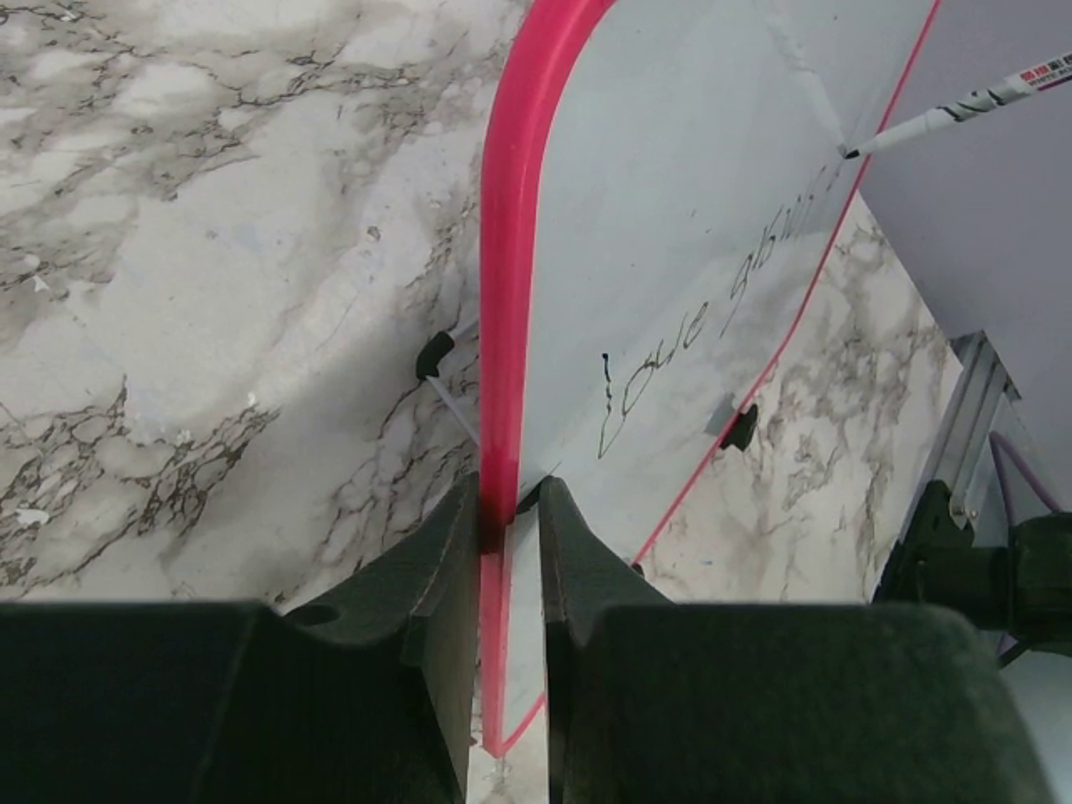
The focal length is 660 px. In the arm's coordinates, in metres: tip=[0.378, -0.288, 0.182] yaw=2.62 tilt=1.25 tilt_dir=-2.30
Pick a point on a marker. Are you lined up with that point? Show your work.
Marker: pixel (1032, 82)
Going straight down, the gripper lands at: (320, 553)
Gap right in the image ≈ 0.190 m
Gap up in the image ≈ 0.168 m
Image right, in the arm's axes = (cos(yaw), sin(yaw)) = (cos(2.62), sin(2.62)) = (-0.867, 0.498)
Image up, in the arm's axes = (-sin(yaw), cos(yaw)) = (-0.498, -0.867)
Move = gap right · image right + gap up · image up = 0.190 · (-0.867, 0.498) + 0.168 · (-0.498, -0.867) = (-0.248, -0.051) m
New position = tip + move = (0.378, -0.288) + (-0.248, -0.051) = (0.130, -0.339) m
Length of the move = √((-0.248)² + (-0.051)²) = 0.253 m
Lined up (within 0.02 m)? 0.253 ≥ 0.02, so no
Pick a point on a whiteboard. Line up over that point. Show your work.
Whiteboard: pixel (667, 188)
Going straight down, the gripper lands at: (320, 553)
Gap right in the image ≈ 0.002 m
Gap up in the image ≈ 0.050 m
Image right, in the arm's axes = (cos(yaw), sin(yaw)) = (cos(2.62), sin(2.62)) = (-0.867, 0.498)
Image up, in the arm's axes = (-sin(yaw), cos(yaw)) = (-0.498, -0.867)
Move = gap right · image right + gap up · image up = 0.002 · (-0.867, 0.498) + 0.050 · (-0.498, -0.867) = (-0.027, -0.042) m
New position = tip + move = (0.378, -0.288) + (-0.027, -0.042) = (0.351, -0.330) m
Length of the move = √((-0.027)² + (-0.042)²) = 0.050 m
Lined up before moving (within 0.02 m)? 0.050 ≥ 0.02, so no
